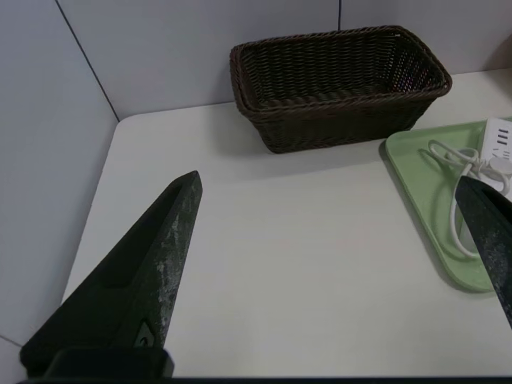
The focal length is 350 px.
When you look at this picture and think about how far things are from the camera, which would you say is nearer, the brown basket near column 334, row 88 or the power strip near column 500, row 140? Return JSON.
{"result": "power strip"}
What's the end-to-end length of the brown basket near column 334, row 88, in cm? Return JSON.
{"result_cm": 29.3}
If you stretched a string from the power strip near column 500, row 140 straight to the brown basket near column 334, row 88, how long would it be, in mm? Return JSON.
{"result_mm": 283}
